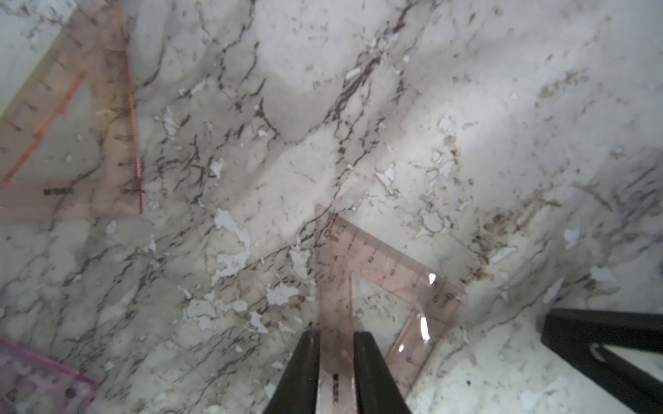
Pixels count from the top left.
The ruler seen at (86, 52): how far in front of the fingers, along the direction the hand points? Estimated 4.3 centimetres.
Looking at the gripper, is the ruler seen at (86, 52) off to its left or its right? I'd say left.
